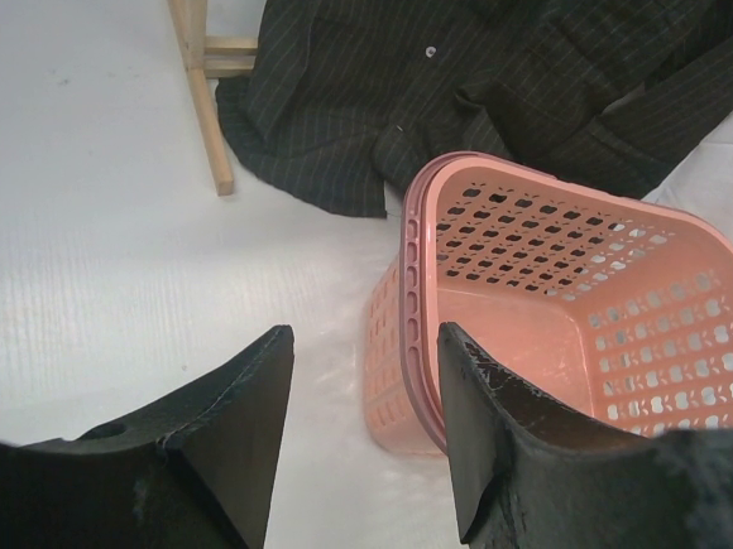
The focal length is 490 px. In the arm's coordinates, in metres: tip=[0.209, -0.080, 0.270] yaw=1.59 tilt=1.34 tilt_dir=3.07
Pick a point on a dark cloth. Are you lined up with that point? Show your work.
Dark cloth: pixel (406, 53)
Where the gripper would land if lowered vertically: (253, 437)
Offset right in the picture ≈ 0.105 m
Offset up in the picture ≈ 0.386 m
Picture right, in the arm's axes = (cos(yaw), sin(yaw)) = (cos(1.59), sin(1.59)) = (-0.019, 1.000)
Picture up, in the arm's axes = (-sin(yaw), cos(yaw)) = (-1.000, -0.019)
Move = offset right × picture right + offset up × picture up = 0.105 × (-0.019, 1.000) + 0.386 × (-1.000, -0.019) = (-0.388, 0.098) m
Goal = tip + move = (0.209, -0.080) + (-0.388, 0.098) = (-0.179, 0.018) m
Distance to move = √((-0.388)² + 0.098²) = 0.400 m
Lined up (within 0.02 m)? 0.400 ≥ 0.02, so no
